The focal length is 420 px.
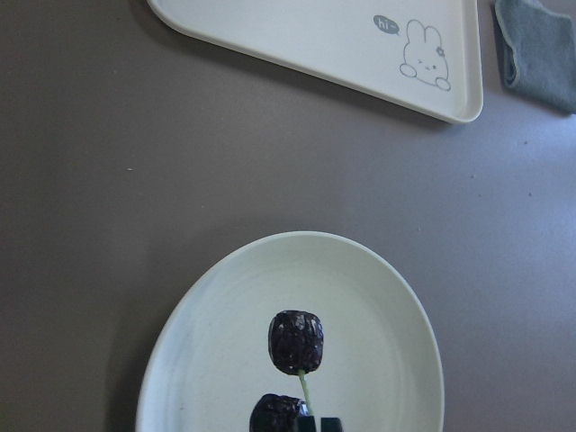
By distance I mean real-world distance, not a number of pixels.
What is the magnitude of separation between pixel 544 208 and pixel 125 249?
0.40 metres

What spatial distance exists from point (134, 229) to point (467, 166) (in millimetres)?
293

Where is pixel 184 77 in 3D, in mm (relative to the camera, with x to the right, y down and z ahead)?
(-69, -93, 278)

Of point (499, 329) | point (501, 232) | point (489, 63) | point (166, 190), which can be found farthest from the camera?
point (489, 63)

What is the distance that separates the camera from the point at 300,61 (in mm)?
311

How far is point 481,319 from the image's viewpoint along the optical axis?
352mm

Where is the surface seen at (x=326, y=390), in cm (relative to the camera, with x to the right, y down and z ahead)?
(2.5, 11.3, 27.6)

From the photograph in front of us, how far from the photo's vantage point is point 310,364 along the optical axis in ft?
0.58

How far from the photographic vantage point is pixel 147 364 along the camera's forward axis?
234mm

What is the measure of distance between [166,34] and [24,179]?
5.13 inches

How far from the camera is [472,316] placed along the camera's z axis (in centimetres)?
34.9

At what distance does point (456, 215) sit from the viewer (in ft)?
1.19

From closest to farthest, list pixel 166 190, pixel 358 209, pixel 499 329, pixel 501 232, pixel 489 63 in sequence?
pixel 166 190
pixel 358 209
pixel 499 329
pixel 501 232
pixel 489 63

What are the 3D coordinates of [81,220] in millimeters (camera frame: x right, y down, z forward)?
(-116, 1, 235)

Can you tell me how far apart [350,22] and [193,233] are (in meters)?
0.23

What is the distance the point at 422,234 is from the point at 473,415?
0.484ft

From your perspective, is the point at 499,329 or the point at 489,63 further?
the point at 489,63

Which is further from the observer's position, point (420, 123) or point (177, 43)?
point (420, 123)

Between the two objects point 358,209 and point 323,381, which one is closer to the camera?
point 323,381

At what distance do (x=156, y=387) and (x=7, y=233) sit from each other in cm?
11.2

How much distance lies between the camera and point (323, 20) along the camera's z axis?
0.34 meters

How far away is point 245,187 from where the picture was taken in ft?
0.93

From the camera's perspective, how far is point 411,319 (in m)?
0.29
